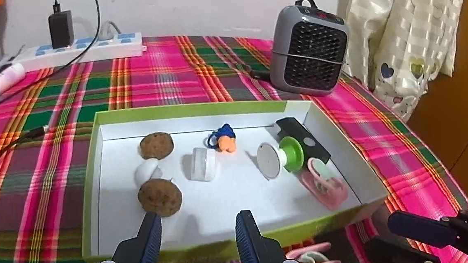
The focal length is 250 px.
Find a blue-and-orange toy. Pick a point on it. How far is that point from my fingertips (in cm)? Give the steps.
Where the fingertips would meet: at (197, 219), depth ≈ 13.1 cm
Blue-and-orange toy: at (221, 140), depth ≈ 23.4 cm
Forward = object depth − fingertip depth = 23.4 − 13.1 = 10.3 cm
Right of the fingertips ≈ 2.3 cm
Down from the fingertips ≈ -4.7 cm
Straight-line distance = √(forward² + right² + down²) = √(10.3² + 2.3² + (-4.7)²) = 11.6 cm
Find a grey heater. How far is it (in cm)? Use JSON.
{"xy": [310, 38], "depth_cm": 29.2}
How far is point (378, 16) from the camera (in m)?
0.518
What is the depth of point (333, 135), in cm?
24.1
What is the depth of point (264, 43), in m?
0.543
